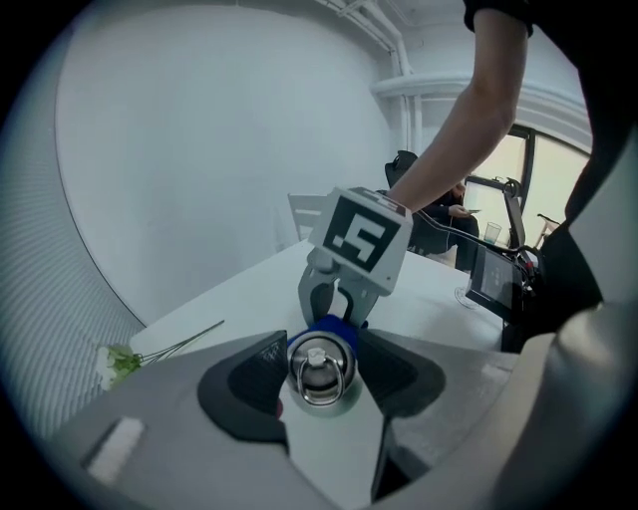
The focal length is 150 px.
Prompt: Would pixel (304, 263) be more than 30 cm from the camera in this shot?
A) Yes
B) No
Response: A

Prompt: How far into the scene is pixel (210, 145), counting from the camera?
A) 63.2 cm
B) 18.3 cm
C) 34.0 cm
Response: A

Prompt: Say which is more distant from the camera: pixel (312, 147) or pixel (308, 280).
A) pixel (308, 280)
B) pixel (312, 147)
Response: B

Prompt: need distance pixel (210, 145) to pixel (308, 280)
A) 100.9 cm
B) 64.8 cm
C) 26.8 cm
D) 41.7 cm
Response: A

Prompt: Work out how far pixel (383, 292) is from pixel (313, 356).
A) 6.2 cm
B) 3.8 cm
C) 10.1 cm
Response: C

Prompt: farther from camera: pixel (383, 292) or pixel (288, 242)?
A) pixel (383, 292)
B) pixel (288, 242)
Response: B

